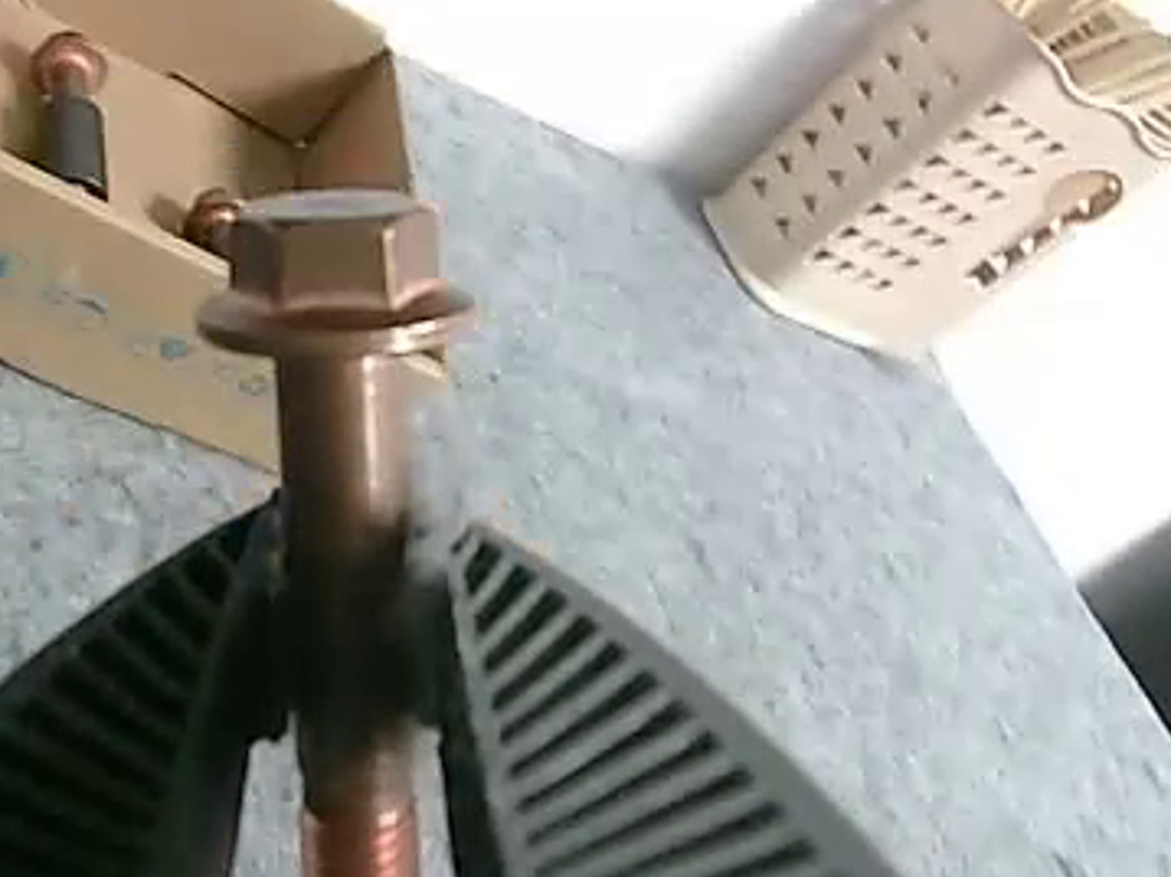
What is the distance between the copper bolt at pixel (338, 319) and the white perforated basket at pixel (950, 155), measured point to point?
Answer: Approx. 56.2 cm
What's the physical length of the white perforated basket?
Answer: Approx. 19.7 cm
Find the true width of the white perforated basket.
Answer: Approx. 13.4 cm
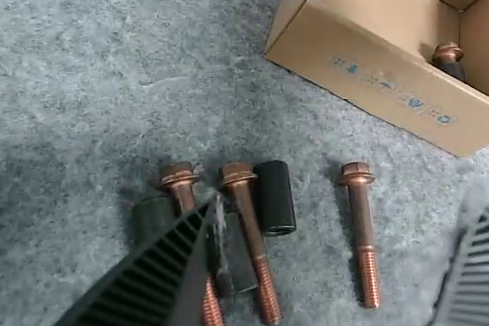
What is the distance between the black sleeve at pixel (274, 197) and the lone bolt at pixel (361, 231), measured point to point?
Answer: Approx. 5.3 cm
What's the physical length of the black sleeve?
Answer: Approx. 3.6 cm
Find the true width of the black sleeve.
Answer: Approx. 1.8 cm
